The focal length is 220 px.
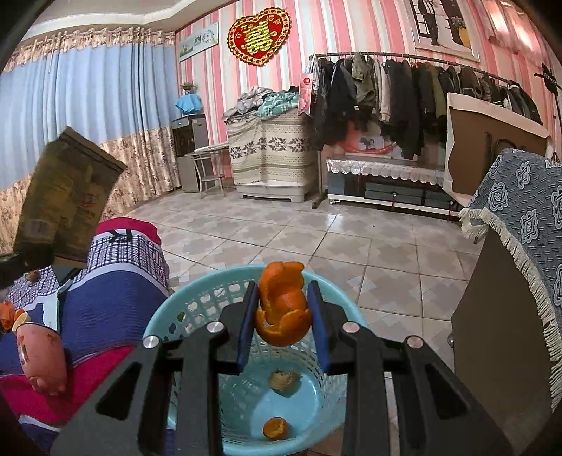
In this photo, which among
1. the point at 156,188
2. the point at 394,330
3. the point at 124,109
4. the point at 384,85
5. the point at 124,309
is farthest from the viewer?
the point at 156,188

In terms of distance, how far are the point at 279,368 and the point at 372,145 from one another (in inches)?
79.21

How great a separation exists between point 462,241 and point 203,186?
9.270 feet

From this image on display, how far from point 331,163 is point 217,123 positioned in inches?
65.31

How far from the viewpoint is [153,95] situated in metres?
2.090

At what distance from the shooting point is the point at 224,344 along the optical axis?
69mm

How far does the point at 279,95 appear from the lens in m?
1.657

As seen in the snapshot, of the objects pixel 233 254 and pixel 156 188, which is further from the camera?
pixel 156 188

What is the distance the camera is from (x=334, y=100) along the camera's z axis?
4.420 ft

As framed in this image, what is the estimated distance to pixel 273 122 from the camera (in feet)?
5.504

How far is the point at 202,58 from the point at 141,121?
1.163m

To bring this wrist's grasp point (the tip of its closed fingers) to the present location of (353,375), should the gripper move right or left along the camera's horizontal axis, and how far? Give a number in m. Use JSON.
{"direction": "right", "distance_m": 0.021}

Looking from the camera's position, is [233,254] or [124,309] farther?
[233,254]

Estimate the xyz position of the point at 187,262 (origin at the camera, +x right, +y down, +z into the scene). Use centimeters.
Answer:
(-57.5, 19.5, 122.2)

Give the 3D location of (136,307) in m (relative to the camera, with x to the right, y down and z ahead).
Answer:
(-0.206, 0.110, 0.243)

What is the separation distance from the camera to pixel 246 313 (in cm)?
8.7

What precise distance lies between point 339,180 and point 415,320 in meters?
1.338

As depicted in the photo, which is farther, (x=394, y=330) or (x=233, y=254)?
(x=233, y=254)

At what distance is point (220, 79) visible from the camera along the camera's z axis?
2.148m

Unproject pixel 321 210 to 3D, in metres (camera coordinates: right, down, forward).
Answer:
(0.332, -0.163, 1.773)

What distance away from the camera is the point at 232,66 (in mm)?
2005

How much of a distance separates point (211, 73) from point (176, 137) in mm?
979

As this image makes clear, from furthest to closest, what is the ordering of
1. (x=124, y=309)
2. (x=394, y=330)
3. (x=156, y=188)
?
(x=156, y=188) → (x=394, y=330) → (x=124, y=309)

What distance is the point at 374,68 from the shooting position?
1179 mm

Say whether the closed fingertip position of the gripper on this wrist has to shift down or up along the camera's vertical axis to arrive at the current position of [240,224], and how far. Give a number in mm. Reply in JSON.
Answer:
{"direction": "up", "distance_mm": 82}

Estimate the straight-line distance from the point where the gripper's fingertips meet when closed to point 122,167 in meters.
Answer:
0.178

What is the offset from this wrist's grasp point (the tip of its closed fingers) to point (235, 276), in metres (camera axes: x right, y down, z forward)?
(-0.069, 0.031, 0.174)
